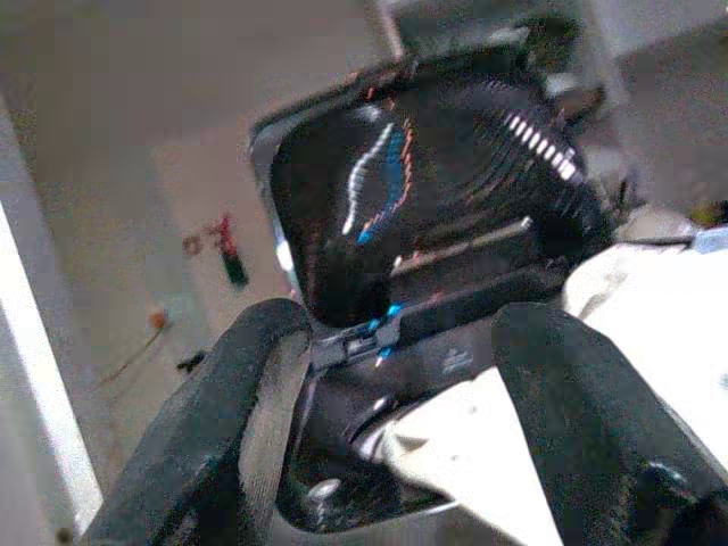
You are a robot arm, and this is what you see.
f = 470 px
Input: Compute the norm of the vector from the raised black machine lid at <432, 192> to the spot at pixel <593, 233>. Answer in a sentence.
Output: It's about 227 mm.
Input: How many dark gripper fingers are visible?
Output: There are two dark gripper fingers.
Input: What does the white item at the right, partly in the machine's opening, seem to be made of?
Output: Fabric
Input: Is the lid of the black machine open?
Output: Yes, it is open.
